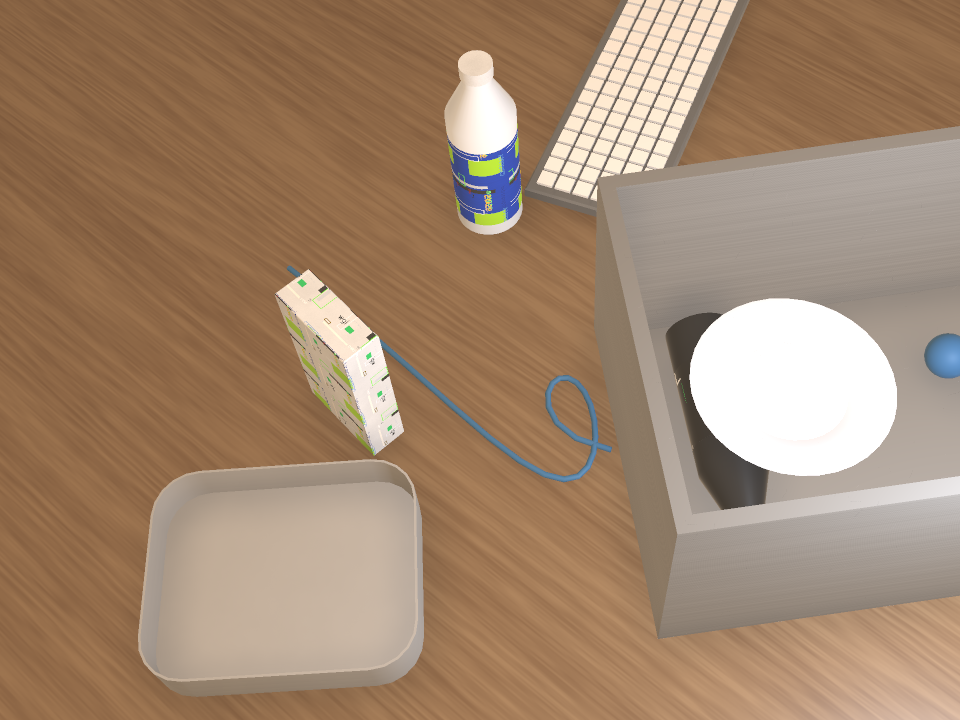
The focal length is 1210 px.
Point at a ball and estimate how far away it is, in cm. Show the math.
Pixel: (944, 355)
Endpoints: (942, 334), (942, 377)
Size in pixels = 377 − 334 = 43 px
True size ≈ 3.7 cm
Depth = focal length × true size ÷ size in pixels = 1210 × 3.7 ÷ 43 = 104.1 cm
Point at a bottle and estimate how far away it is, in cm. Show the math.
Pixel: (483, 148)
Endpoints: (449, 146), (517, 137)
Size in pixels = √((517 − 449)² + (146 − 137)²) = 69 px
True size ≈ 6.2 cm
Depth = focal length × true size ÷ size in pixels = 1210 × 6.2 ÷ 69 = 108.7 cm
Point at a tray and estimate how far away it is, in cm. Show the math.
Pixel: (283, 579)
Endpoints: (272, 466), (286, 690)
Size in pixels = √((286 − 272)² + (690 − 466)²) = 224 px
True size ≈ 18.9 cm
Depth = focal length × true size ÷ size in pixels = 1210 × 18.9 ÷ 224 = 102.1 cm
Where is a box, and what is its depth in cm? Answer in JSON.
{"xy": [341, 360], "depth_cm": 93.5}
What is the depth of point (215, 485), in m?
1.05
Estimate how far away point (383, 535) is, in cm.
103.2
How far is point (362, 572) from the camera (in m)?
1.02
